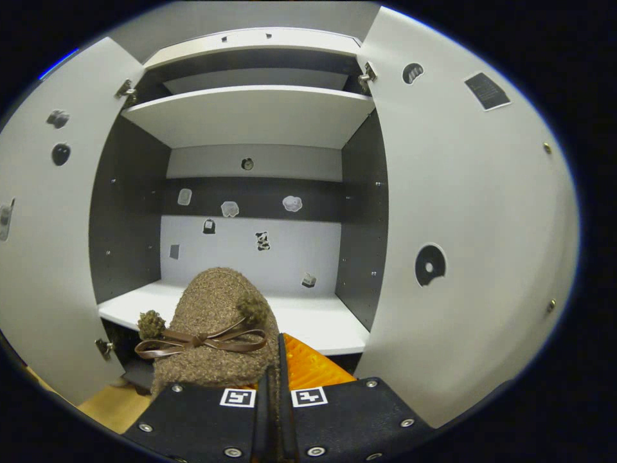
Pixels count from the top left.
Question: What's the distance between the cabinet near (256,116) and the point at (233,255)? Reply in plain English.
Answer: The 3D distance between the cabinet near (256,116) and the point at (233,255) comes to 39.5 centimeters.

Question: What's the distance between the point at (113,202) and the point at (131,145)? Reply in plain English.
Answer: The 3D distance between the point at (113,202) and the point at (131,145) comes to 15.5 centimeters.

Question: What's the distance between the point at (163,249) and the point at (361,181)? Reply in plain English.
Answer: The 3D distance between the point at (163,249) and the point at (361,181) comes to 55.8 centimeters.

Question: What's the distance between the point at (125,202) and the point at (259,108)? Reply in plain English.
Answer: The 3D distance between the point at (125,202) and the point at (259,108) comes to 36.4 centimeters.

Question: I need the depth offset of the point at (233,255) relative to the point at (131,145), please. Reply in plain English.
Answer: Subtracting the depth of the point at (131,145) from that of the point at (233,255) gives 23.0 centimeters.

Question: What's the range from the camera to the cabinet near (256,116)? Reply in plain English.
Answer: The cabinet near (256,116) has a depth from the camera of 35.7 centimeters.

